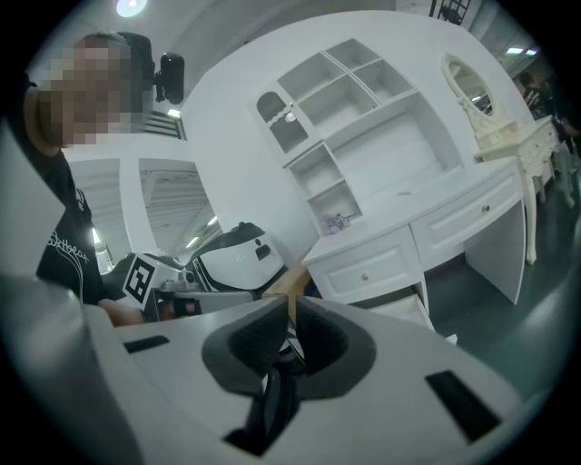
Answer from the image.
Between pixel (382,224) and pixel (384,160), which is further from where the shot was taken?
Pixel (384,160).
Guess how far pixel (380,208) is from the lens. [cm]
69.3 cm.
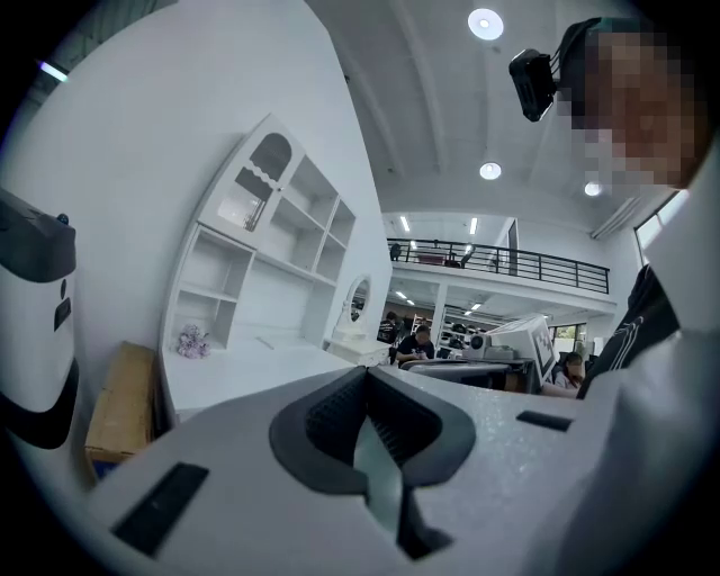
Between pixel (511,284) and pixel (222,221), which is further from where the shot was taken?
Pixel (511,284).
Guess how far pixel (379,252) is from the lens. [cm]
254.8 cm.
